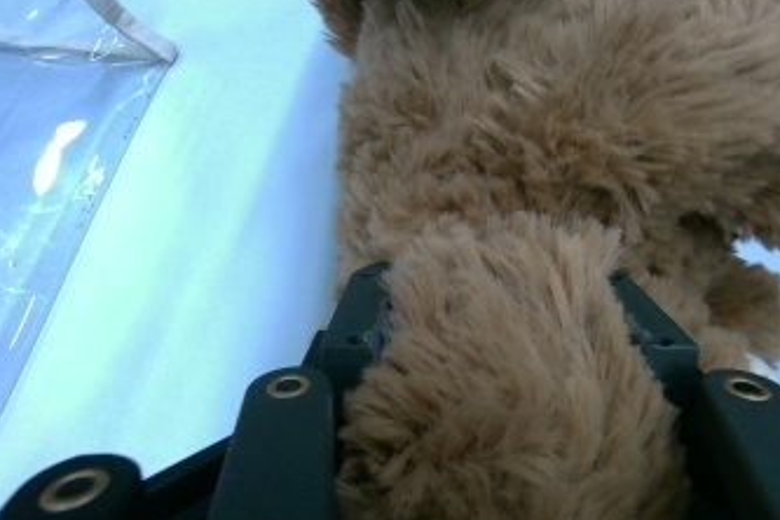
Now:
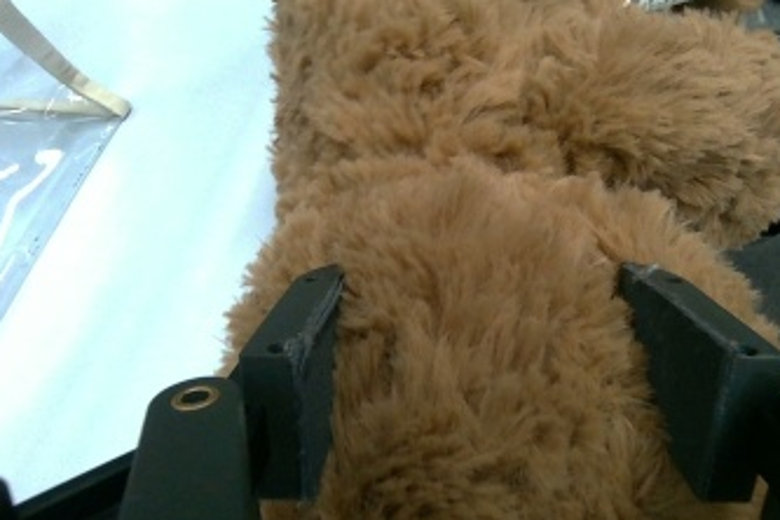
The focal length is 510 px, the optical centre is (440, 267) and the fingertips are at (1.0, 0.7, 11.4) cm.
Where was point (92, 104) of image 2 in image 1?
[138, 46]
